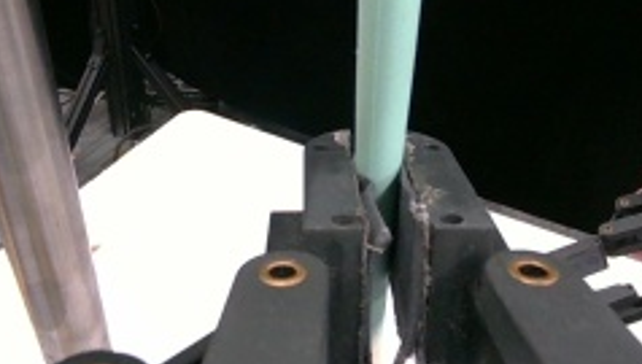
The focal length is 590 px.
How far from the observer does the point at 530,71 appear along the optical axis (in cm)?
110.2

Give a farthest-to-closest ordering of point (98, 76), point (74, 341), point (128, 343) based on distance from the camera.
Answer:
point (98, 76) → point (128, 343) → point (74, 341)

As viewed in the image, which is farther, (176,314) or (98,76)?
(98,76)

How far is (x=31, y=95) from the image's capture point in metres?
0.116

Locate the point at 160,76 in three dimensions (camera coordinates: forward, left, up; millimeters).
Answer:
(1508, 417, 275)

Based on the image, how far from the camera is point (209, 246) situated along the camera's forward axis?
0.521 metres

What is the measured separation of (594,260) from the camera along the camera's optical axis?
334 millimetres

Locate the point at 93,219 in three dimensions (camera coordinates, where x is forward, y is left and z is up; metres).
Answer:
(0.568, 0.219, -0.035)

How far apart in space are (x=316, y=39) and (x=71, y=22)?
0.736 metres

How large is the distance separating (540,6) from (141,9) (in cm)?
97.2

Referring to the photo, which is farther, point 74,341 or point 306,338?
point 74,341

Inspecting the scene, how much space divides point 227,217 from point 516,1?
0.761 metres

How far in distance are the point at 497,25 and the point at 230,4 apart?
603 mm

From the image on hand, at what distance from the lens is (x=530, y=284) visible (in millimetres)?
70

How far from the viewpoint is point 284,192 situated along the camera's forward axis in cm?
58.3

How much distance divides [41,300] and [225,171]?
455 mm

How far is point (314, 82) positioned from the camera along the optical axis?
1.329 meters

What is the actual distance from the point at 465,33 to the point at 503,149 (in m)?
0.256

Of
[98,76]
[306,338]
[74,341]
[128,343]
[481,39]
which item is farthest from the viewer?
[98,76]

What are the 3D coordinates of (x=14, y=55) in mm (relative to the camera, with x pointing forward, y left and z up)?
(110, 58, 24)

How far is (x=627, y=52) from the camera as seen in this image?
1004mm

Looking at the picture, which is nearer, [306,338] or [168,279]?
[306,338]

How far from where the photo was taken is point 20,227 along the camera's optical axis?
0.134 m
